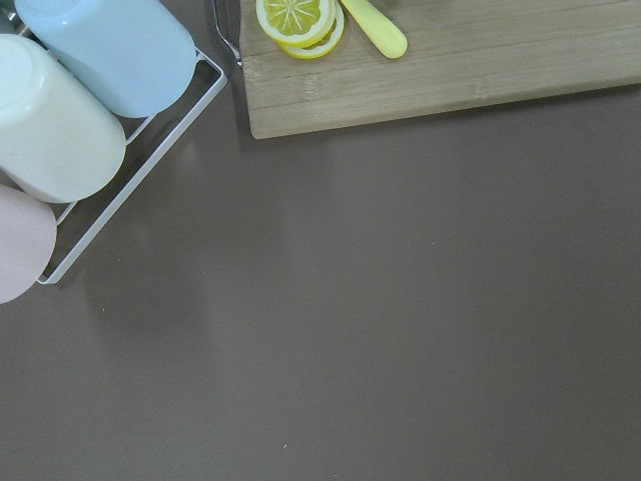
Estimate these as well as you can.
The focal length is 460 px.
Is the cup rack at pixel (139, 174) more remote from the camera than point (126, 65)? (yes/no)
yes
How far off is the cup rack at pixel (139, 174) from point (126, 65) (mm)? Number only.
124
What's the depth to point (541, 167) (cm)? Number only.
38.5
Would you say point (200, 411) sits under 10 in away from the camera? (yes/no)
no
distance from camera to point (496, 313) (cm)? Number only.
37.9
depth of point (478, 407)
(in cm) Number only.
37.5
